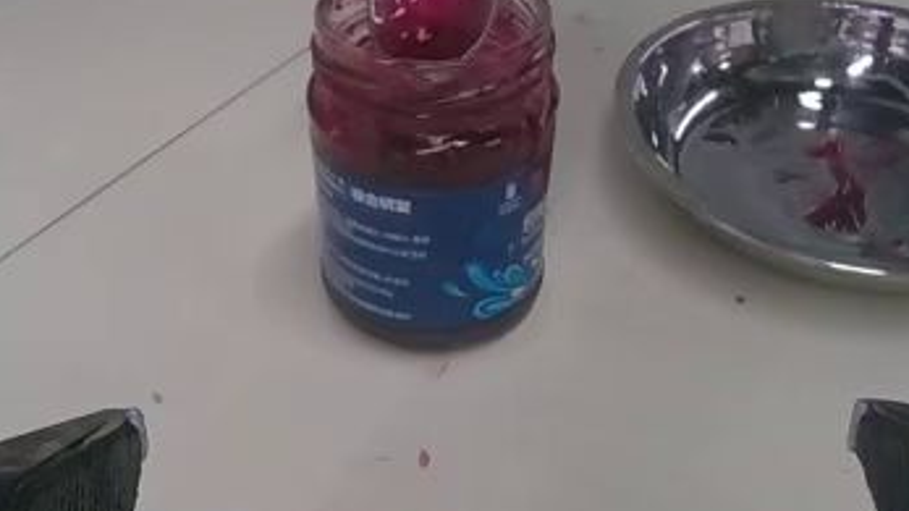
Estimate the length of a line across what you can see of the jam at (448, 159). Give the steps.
True size ≈ 5.1 cm
Edges: (314, 157), (547, 161)
Size in the image = √((547 - 314)² + (161 - 157)²) = 233 px
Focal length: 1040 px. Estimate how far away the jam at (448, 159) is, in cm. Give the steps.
Depth = focal length · true size / size in the image = 1040 · 5.1 / 233 = 22.8 cm
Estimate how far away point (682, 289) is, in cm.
27.7
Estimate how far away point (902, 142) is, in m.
0.32
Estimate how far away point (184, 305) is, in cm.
27.5
